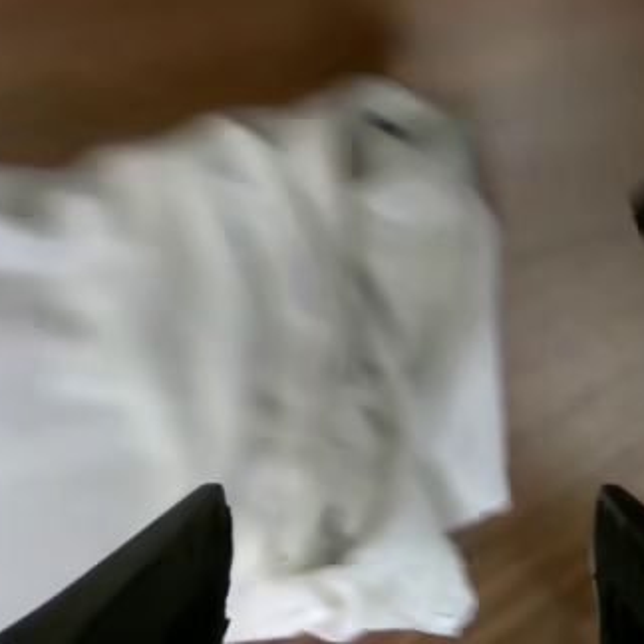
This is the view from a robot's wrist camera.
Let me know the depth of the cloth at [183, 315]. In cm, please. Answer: 22.4 centimetres
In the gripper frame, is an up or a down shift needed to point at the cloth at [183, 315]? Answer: down
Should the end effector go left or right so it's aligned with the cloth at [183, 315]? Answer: left
